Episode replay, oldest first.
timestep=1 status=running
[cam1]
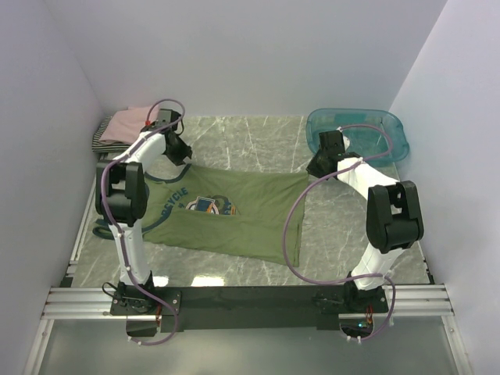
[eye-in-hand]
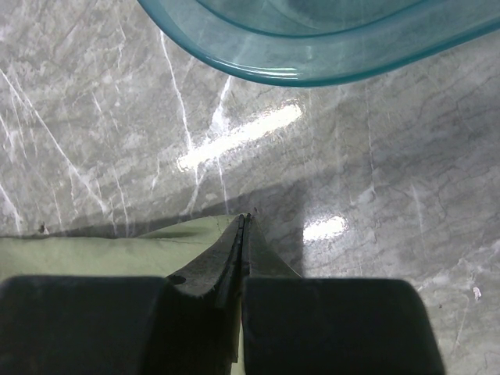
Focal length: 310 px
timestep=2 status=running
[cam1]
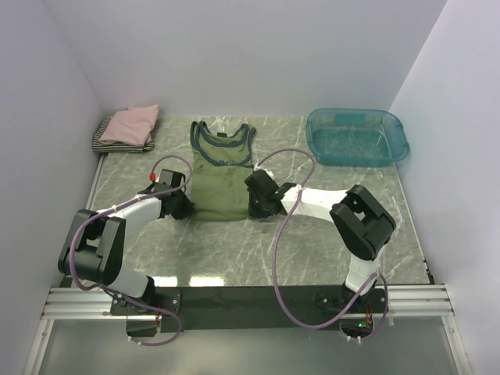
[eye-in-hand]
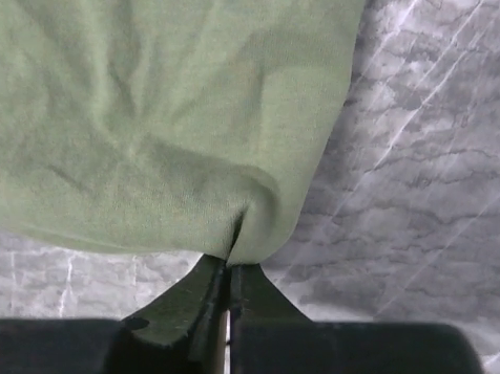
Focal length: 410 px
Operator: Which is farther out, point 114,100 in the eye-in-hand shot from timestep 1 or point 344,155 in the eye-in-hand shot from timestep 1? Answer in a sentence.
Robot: It's point 114,100 in the eye-in-hand shot from timestep 1.
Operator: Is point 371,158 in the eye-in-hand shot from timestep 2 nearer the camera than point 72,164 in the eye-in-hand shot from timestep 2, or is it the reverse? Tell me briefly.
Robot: Point 371,158 in the eye-in-hand shot from timestep 2, it seems.
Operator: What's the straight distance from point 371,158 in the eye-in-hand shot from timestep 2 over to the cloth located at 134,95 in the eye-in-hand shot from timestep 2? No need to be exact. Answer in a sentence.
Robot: It comes to 82 mm.
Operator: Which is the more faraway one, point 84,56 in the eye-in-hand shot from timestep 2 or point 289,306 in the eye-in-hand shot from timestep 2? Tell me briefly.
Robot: Looks like point 84,56 in the eye-in-hand shot from timestep 2.
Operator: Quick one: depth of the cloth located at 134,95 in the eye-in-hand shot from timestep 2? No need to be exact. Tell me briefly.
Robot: About 142 mm.
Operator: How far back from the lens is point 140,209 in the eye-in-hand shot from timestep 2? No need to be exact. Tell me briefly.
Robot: Roughly 146 mm.
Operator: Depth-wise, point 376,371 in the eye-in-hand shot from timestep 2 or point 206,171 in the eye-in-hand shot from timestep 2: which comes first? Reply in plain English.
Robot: Point 376,371 in the eye-in-hand shot from timestep 2, by the look of it.
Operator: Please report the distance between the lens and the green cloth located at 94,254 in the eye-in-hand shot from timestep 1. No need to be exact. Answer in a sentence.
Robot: Its depth is about 267 mm.
